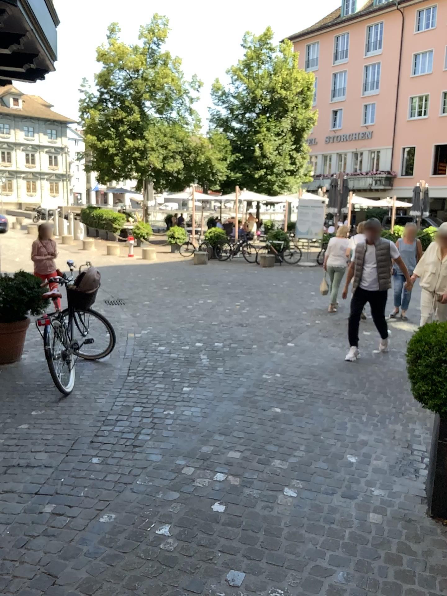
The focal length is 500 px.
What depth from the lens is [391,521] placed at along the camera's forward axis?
9.05ft

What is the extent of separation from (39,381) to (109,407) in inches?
40.3

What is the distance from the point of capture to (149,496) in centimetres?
297

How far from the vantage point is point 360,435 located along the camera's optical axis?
390 cm

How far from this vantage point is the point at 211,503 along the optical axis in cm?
291

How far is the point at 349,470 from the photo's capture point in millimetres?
3338

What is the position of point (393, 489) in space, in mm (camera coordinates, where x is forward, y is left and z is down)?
(3107, -1049, 1196)

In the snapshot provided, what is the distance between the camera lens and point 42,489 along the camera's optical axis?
301cm

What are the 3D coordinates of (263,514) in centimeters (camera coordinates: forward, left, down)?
(281, -22, 122)

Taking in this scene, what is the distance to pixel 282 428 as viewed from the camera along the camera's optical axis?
13.1ft

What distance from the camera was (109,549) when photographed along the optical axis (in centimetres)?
248

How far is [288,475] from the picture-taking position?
3.25m

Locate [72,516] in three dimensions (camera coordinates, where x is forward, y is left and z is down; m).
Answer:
(2.74, 0.83, 1.21)

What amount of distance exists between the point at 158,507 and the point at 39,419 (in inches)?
64.9

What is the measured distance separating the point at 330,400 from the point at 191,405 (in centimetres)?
130
